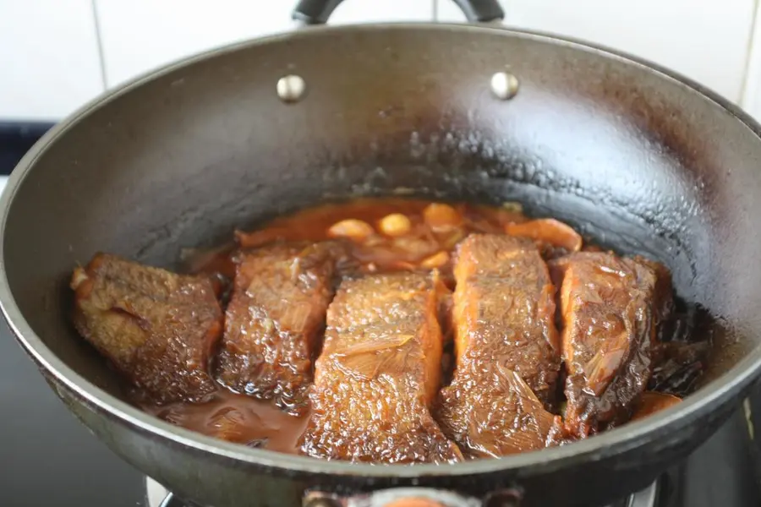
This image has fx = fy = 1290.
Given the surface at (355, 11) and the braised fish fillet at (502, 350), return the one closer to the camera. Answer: braised fish fillet at (502, 350)
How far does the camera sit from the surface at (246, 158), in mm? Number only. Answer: 596
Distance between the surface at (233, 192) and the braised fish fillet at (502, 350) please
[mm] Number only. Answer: 163
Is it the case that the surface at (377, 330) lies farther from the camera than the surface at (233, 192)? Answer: No
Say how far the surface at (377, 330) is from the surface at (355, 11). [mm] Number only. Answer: 188
